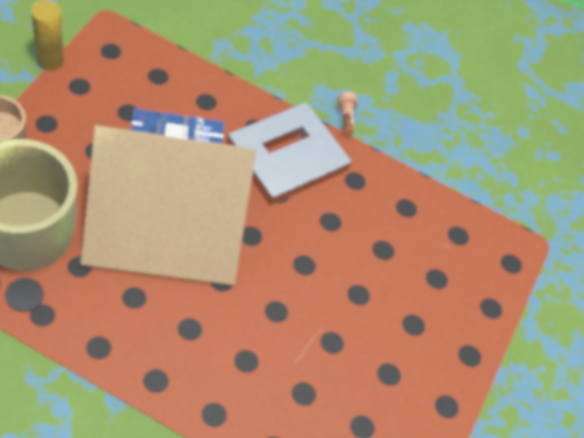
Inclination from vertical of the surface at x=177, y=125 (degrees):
90
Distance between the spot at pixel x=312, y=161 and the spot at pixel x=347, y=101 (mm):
64
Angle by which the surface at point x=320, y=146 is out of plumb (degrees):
90
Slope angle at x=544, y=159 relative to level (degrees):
0
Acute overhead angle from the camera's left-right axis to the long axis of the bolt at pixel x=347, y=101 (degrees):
89
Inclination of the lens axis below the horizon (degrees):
56
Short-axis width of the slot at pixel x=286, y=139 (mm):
10
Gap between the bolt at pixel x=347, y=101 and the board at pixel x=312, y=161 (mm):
12
